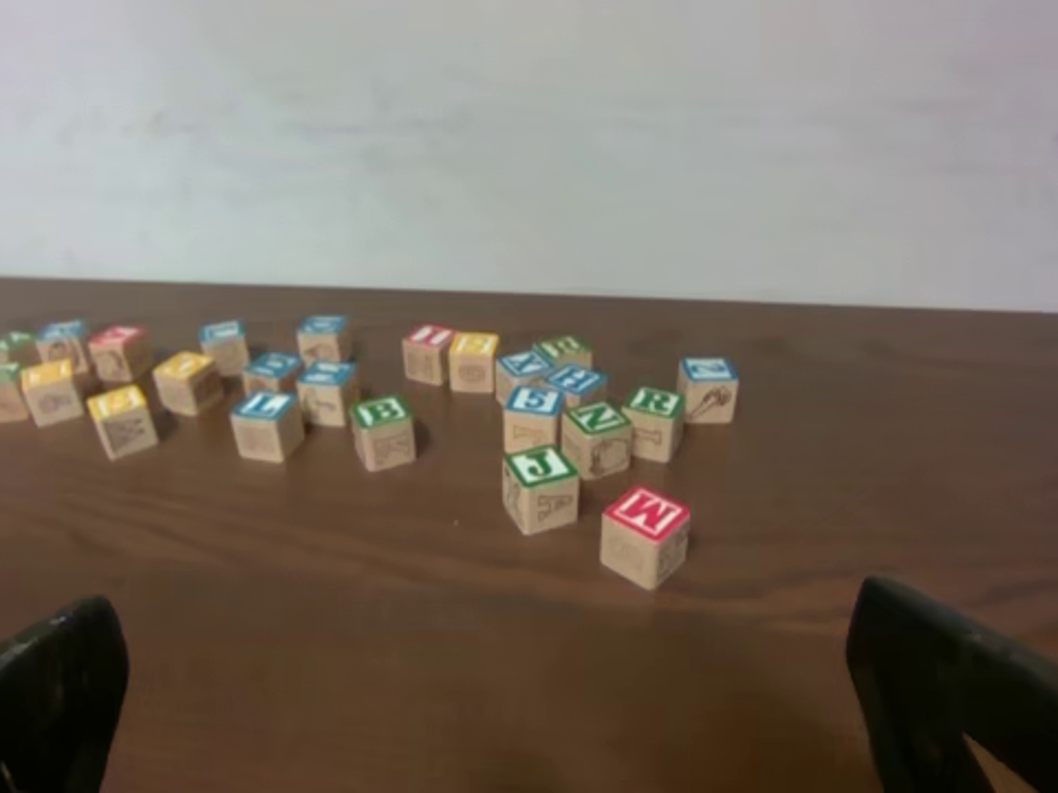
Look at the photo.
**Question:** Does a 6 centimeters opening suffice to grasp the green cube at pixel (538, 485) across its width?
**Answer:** Yep.

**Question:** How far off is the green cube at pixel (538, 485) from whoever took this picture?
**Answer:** 34.6 centimeters.

